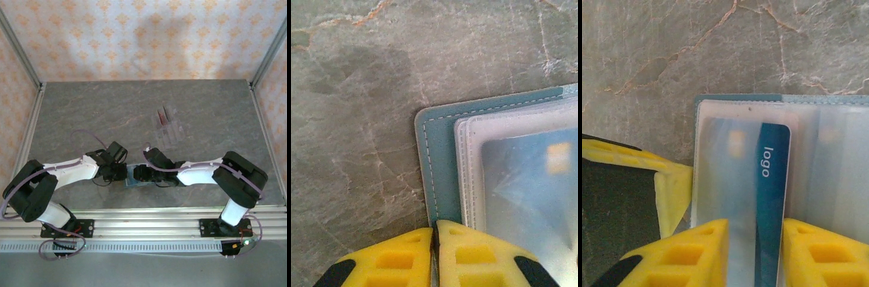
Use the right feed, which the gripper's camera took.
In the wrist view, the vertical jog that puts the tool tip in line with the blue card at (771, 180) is 0.016 m up.
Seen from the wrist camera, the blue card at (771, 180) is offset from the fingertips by 0.007 m right.
